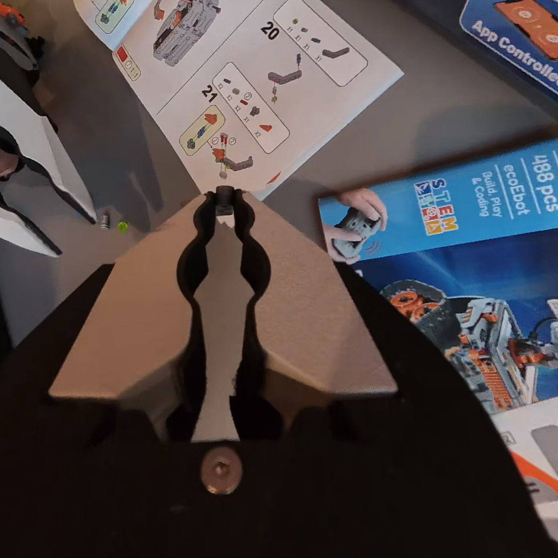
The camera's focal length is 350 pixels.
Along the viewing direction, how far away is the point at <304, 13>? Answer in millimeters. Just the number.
189

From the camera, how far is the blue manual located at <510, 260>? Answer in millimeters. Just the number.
162

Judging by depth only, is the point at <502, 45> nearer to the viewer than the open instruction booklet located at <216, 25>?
Yep

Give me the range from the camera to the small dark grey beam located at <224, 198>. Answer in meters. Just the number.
0.142

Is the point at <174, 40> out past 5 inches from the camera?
Yep

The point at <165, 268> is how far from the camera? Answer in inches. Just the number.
3.6

